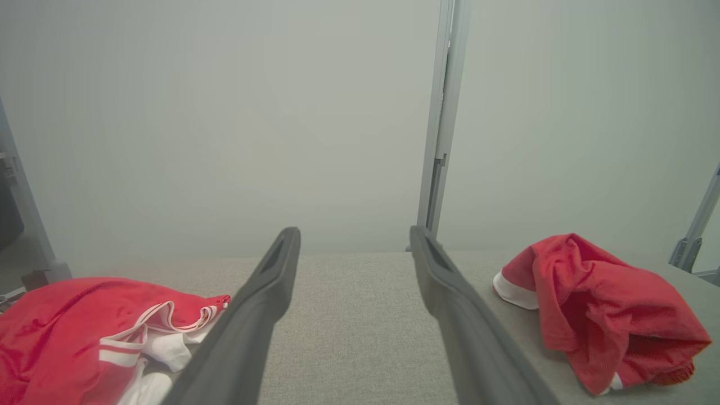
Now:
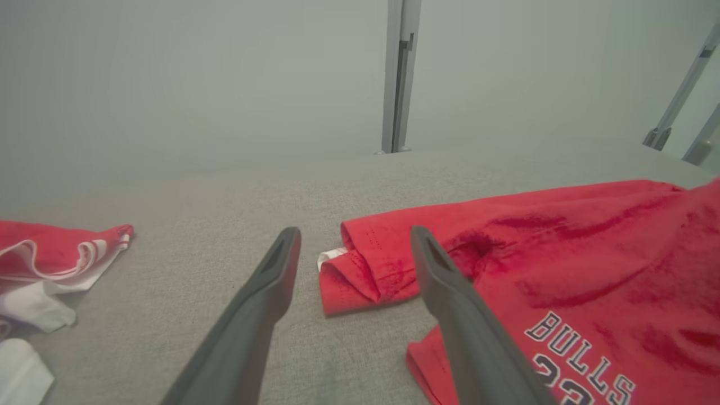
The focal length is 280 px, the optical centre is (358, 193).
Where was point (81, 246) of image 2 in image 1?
[202, 309]
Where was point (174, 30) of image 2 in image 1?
[264, 142]
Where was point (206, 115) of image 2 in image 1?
[272, 204]
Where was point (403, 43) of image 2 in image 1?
[437, 160]
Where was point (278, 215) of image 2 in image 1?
[337, 301]
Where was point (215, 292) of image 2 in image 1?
[294, 357]
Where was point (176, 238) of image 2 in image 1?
hidden
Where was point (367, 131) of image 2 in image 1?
[402, 227]
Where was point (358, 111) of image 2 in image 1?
[396, 209]
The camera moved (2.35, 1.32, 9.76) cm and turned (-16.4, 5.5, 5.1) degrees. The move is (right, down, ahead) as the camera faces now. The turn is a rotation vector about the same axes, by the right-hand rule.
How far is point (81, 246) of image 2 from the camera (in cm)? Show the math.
Same point in image 1: (202, 309)
Lens distortion: too large to triangulate
Depth ≈ 19.9 cm
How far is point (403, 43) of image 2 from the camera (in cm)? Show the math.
Same point in image 1: (437, 160)
Lens distortion: small
Corrected for the turn = (437, 160) rotated by (16.4, -5.5, -5.1) degrees = (407, 69)
Shift in y = 69 - 43 = 26 px
Pixels from centre = 69 - 193 = -124 px
Depth = (focal length * move down - pixels from centre * move ahead) / shift = (280 * 1.32 - (-124) * 9.76) / 26 = (369.6 - (-1210.24)) / 26 = 1579.84 / 26 = 60.8 cm
